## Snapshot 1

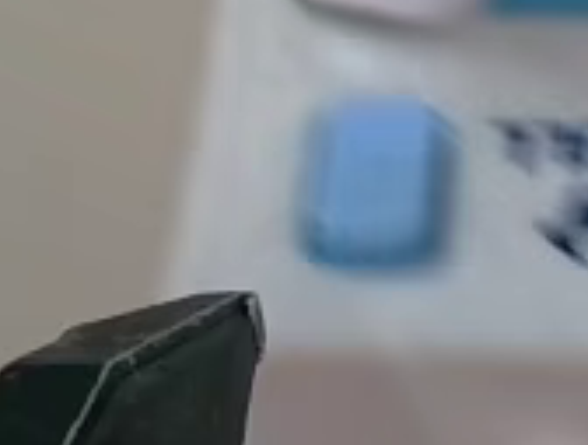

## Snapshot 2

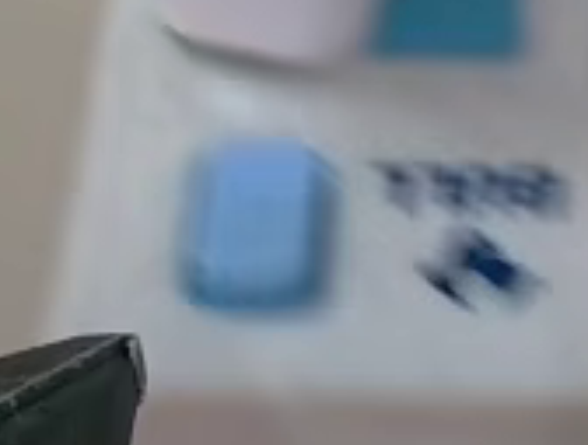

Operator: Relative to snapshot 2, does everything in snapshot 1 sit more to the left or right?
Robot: right
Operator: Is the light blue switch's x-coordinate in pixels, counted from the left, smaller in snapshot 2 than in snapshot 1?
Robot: yes
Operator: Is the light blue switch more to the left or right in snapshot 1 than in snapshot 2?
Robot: right
